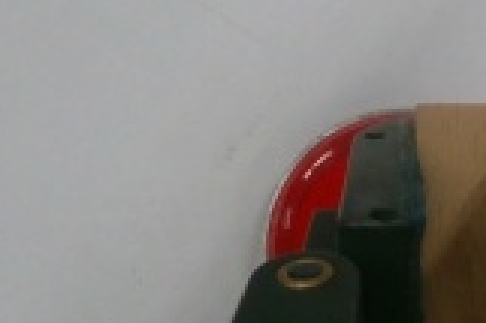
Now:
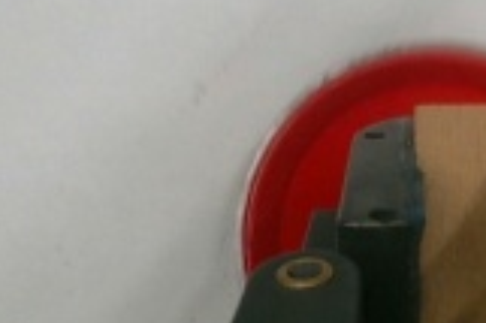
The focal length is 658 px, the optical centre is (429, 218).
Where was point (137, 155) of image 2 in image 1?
[188, 200]
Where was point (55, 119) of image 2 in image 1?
[128, 177]
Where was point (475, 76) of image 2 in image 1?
hidden
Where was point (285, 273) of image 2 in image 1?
on the gripper
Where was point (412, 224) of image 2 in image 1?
on the gripper
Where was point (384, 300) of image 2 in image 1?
on the gripper
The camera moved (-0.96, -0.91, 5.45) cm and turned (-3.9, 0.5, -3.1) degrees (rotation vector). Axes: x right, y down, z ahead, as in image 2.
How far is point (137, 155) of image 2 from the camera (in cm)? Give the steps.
Same point in image 1: (188, 200)
Lens distortion: small
With the camera's turn undone = (188, 200) rotated by (3.9, -0.5, 3.1) degrees = (183, 142)
Shift in x = 183 - 137 = 46 px
Pixels from centre = 183 - 429 = -246 px
Depth = (focal length × move right - pixels from centre × move ahead) / shift = (658 × (-0.96) - (-246) × 5.45) / 46 = (-631.68 - (-1340.7)) / 46 = 709.02 / 46 = 15.4 cm
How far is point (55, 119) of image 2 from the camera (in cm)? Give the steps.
Same point in image 1: (128, 177)
Lens distortion: small
With the camera's turn undone = (128, 177) rotated by (3.9, -0.5, 3.1) degrees = (123, 115)
Shift in x = 123 - 55 = 68 px
Pixels from centre = 123 - 429 = -306 px
Depth = (focal length × move right - pixels from centre × move ahead) / shift = (658 × (-0.96) - (-306) × 5.45) / 68 = (-631.68 - (-1667.7)) / 68 = 1036.02 / 68 = 15.2 cm
